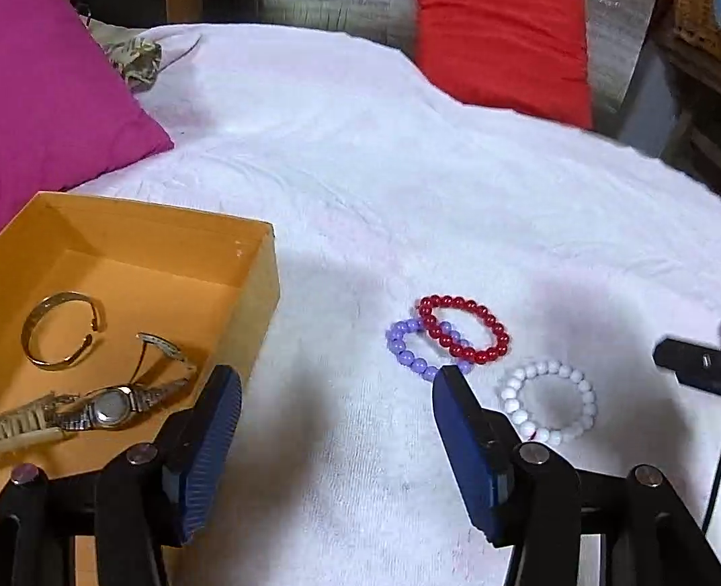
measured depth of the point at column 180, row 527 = 2.6 inches
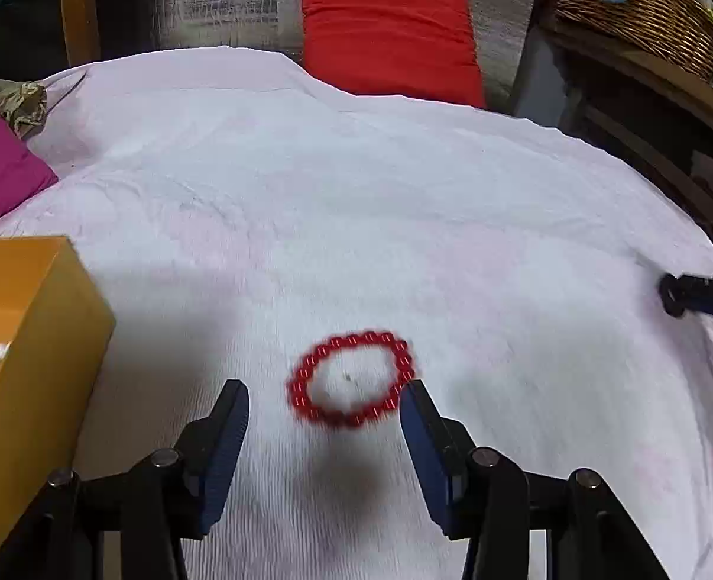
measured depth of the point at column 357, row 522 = 5.0 inches
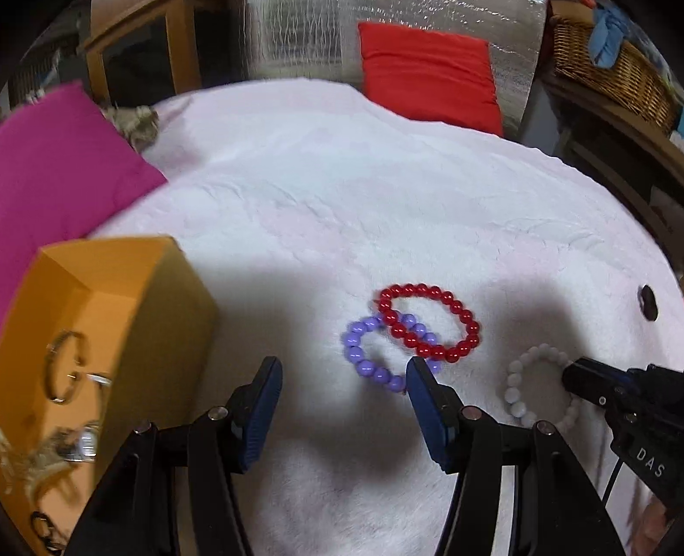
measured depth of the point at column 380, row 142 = 13.2 inches
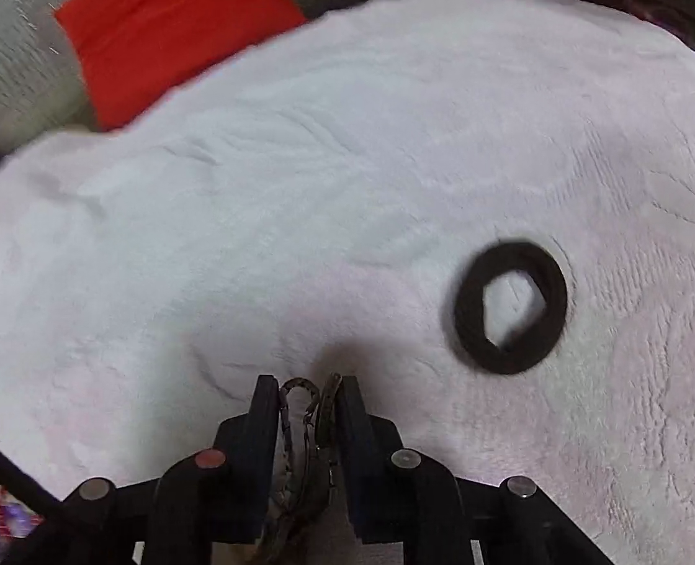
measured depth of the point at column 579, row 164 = 6.5 inches
